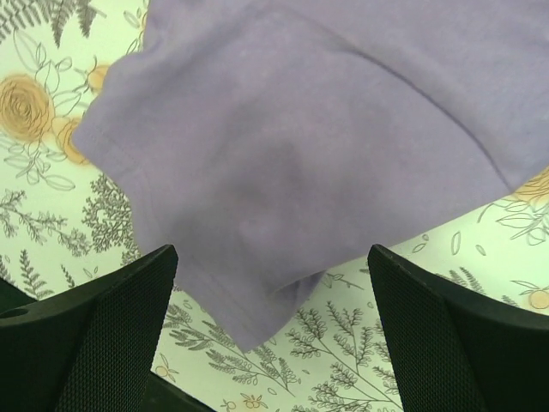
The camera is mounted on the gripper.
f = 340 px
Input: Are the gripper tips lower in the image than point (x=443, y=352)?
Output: no
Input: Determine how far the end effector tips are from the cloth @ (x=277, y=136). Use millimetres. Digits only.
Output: 69
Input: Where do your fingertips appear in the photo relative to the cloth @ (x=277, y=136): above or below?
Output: below
